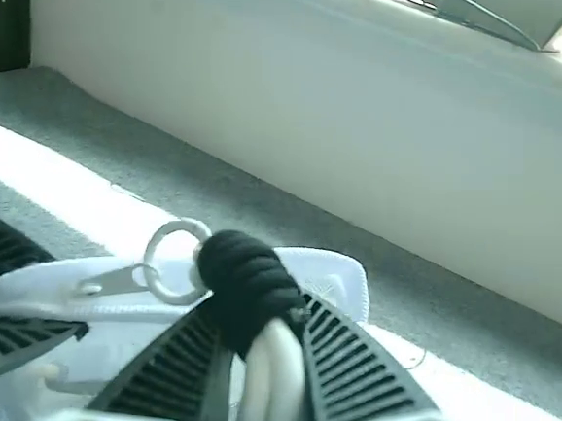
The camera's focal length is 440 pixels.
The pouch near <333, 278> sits 15.5 centimeters from the camera.
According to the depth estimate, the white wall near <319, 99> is 52.8 centimeters from the camera.
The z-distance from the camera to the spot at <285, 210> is 59.0 centimeters.
